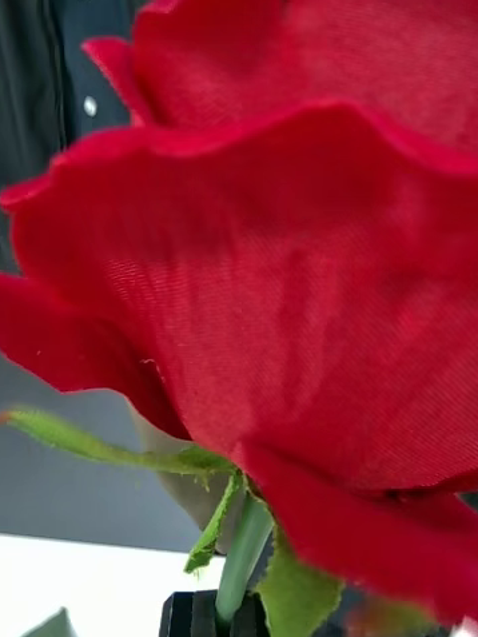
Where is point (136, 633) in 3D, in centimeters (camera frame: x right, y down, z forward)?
(-8.9, 27.6, 43.8)

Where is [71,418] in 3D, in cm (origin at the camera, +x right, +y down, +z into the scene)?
(-58.4, 35.0, 178.8)

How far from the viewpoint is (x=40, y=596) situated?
0.48 m

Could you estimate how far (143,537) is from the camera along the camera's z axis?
1347mm

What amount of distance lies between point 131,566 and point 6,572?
0.13m

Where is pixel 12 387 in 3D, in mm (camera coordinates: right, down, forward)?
(-876, 270, 1978)

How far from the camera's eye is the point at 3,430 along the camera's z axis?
1770 mm

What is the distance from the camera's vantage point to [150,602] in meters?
0.46

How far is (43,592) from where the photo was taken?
1.573 feet

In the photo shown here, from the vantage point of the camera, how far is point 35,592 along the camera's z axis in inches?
18.90

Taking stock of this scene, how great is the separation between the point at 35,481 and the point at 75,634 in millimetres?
1234

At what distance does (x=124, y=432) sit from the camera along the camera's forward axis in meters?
1.70

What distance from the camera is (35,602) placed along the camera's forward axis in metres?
0.47

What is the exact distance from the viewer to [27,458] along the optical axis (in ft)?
5.39
